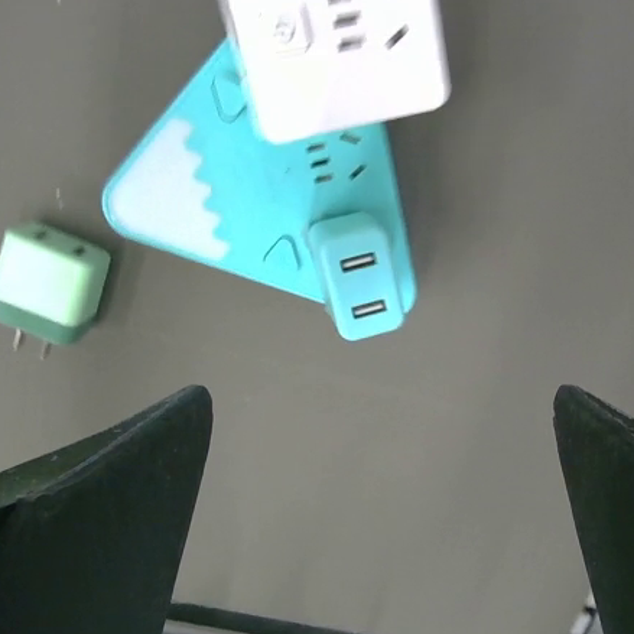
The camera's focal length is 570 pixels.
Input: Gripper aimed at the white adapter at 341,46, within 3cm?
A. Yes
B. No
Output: B
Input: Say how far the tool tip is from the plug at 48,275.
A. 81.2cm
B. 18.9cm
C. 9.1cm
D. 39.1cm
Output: B
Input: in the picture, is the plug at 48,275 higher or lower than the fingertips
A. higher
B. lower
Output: A
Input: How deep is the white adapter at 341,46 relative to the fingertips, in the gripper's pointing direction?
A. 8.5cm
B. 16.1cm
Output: A
